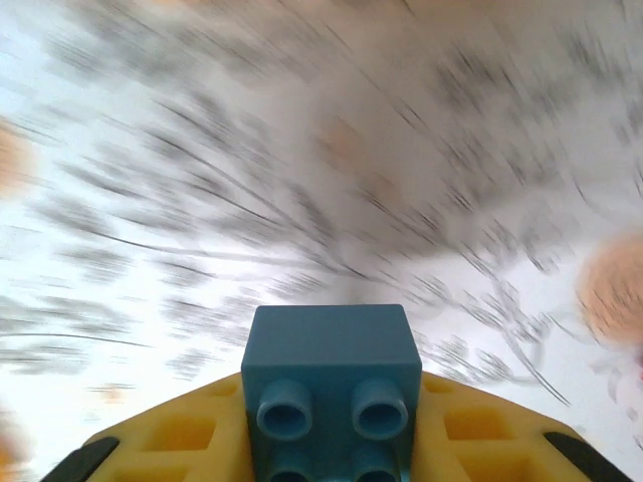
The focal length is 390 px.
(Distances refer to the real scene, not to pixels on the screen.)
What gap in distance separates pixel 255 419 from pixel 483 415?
41 mm

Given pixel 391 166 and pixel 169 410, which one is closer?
pixel 169 410

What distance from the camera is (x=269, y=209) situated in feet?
0.416

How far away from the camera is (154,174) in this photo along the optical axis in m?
0.127

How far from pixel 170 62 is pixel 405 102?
71mm

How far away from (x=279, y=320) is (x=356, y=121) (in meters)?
0.065

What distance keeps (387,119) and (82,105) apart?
0.312ft

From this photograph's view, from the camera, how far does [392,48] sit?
110 mm

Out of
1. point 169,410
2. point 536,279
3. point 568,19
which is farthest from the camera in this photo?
point 536,279

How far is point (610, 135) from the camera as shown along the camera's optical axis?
0.365 ft

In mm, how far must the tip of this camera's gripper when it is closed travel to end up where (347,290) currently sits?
44

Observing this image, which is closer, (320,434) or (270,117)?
(320,434)

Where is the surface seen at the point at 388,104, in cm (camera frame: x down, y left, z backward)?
(-4.0, -1.9, -11.4)

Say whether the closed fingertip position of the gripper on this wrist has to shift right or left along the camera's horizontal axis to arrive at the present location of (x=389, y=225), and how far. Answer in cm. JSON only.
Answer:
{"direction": "right", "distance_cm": 1.9}

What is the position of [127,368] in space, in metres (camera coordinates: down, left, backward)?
(0.049, 0.076, -0.150)

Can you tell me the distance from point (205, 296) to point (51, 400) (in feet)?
0.279

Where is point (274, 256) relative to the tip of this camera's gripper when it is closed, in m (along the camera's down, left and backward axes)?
(-0.030, 0.018, -0.038)

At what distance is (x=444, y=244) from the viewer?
4.91 inches

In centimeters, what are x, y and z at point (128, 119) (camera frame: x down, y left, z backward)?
(-3.8, 6.2, -12.2)

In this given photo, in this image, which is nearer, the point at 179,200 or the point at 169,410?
the point at 169,410

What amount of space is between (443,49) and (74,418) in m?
0.193

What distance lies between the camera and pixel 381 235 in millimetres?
126

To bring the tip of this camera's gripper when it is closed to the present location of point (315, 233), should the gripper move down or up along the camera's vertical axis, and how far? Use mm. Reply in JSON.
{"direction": "up", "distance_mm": 38}

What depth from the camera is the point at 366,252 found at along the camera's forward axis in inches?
5.04

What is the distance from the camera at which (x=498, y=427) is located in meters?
0.066

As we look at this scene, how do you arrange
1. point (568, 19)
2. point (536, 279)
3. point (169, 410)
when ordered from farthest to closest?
point (536, 279), point (568, 19), point (169, 410)

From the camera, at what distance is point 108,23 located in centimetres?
11.5
